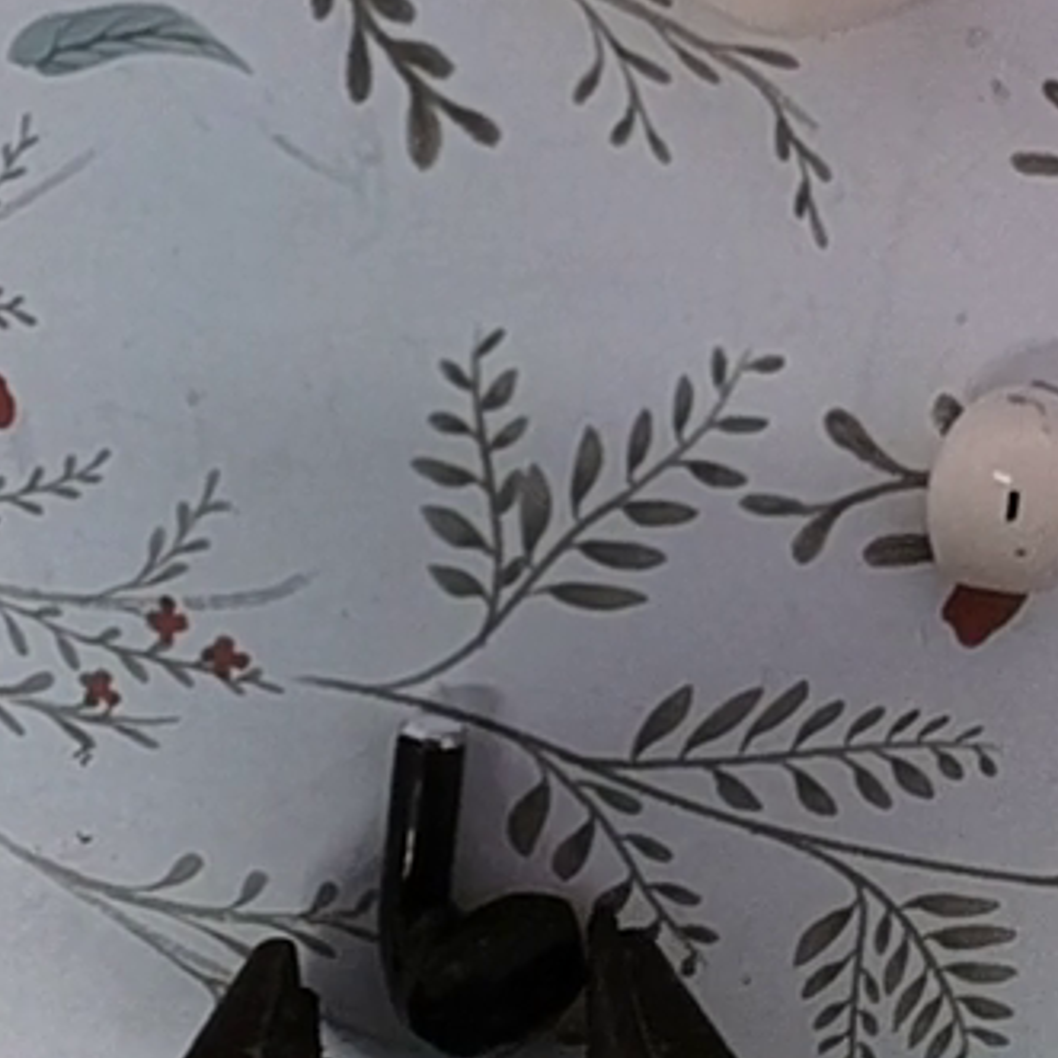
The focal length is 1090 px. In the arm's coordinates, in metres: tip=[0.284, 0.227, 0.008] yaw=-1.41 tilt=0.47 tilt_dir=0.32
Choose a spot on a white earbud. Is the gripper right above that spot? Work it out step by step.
White earbud: pixel (1024, 474)
Spot straight below the gripper: (449, 979)
Error right in the image ≈ 0.048 m
Error up in the image ≈ 0.047 m
Image right, in the arm's axes = (cos(yaw), sin(yaw)) = (cos(-1.41), sin(-1.41)) = (0.160, -0.987)
Image up, in the arm's axes = (-sin(yaw), cos(yaw)) = (0.987, 0.160)
Move = error right × image right + error up × image up = 0.048 × (0.160, -0.987) + 0.047 × (0.987, 0.160) = (0.054, -0.040) m
Goal = tip + move = (0.284, 0.227) + (0.054, -0.040) = (0.338, 0.187) m
Distance to move = √(0.054² + (-0.040)²) = 0.067 m
Lined up (within 0.02 m)? 0.067 ≥ 0.02, so no
